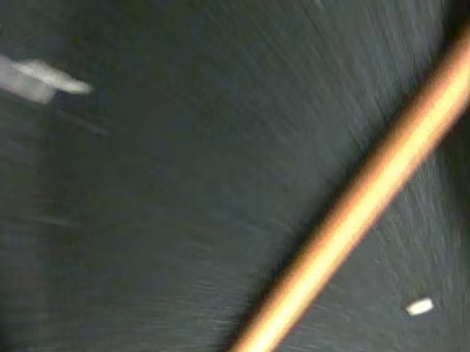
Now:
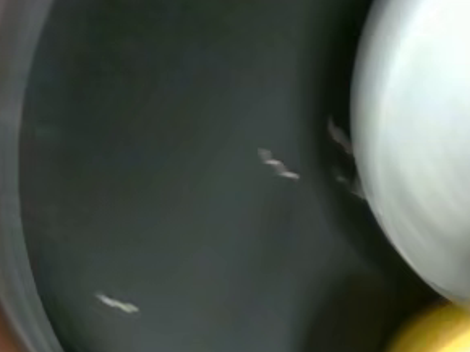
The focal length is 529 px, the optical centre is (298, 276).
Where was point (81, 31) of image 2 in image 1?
[62, 250]
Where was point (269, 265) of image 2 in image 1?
out of view
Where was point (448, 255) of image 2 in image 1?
out of view
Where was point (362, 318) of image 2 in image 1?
out of view
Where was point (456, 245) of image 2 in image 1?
out of view
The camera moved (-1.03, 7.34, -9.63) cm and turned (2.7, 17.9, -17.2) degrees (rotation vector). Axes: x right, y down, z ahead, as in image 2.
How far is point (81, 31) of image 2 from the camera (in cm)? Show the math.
Same point in image 1: (62, 250)
Lens distortion: small
Corrected for the turn = (62, 250) rotated by (-2.7, -17.9, 17.2) degrees = (-152, 160)
Shift in x = -152 − 81 = -233 px
Pixels from centre = -152 − 298 = -450 px
Depth = (focal length × move right − pixels from centre × move ahead) ÷ shift = (529 × (-1.03) − (-450) × (-9.63)) ÷ (-233) = (-544.87 − 4333.5) ÷ (-233) = -4878.37 ÷ (-233) = 20.9 cm
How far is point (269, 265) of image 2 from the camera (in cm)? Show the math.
Same point in image 1: out of view, so can't triangulate
Depth ≈ 26.1 cm
